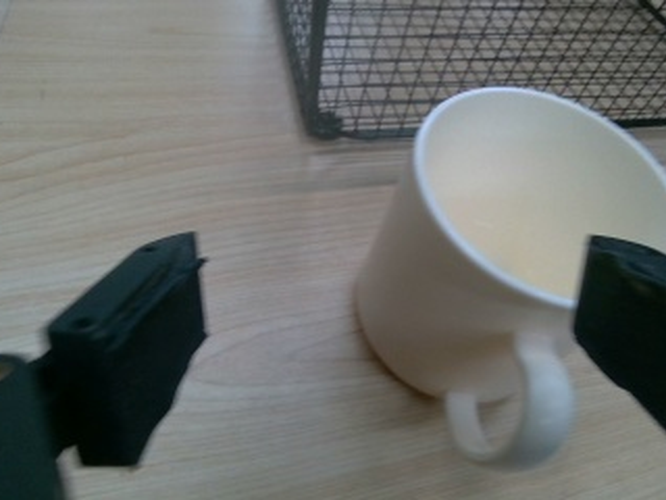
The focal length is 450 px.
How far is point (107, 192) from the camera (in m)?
0.215
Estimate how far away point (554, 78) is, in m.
0.316
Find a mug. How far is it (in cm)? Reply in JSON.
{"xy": [515, 238], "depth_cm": 18.6}
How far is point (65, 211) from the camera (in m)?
0.206
